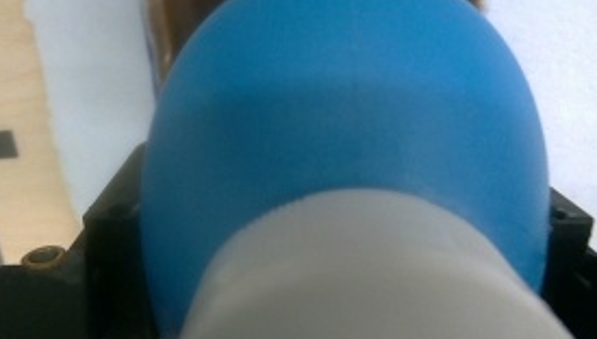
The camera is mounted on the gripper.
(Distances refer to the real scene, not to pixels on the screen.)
The estimated distance from pixel (231, 124) to pixel (24, 194) is 34.1 centimetres.
The estimated distance from pixel (48, 35) to pixel (496, 101) is 30.0 centimetres.
The estimated distance from pixel (252, 183) to pixel (198, 161) is 1.2 centimetres.
In terms of distance to the camera, between pixel (24, 194) and pixel (231, 124) the larger belongs to pixel (24, 194).
The z-distance from the camera to pixel (496, 101) is 8.8 centimetres.
